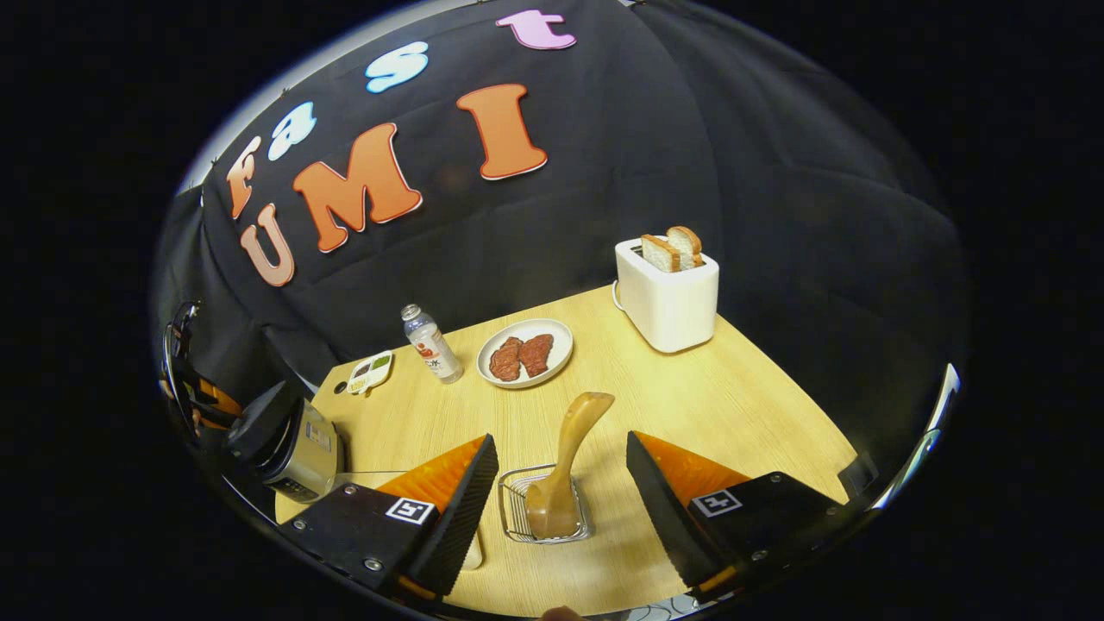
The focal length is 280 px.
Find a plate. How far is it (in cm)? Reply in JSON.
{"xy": [527, 329], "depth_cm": 63.1}
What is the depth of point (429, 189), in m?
0.573
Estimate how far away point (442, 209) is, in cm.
61.0
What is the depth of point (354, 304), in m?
0.711
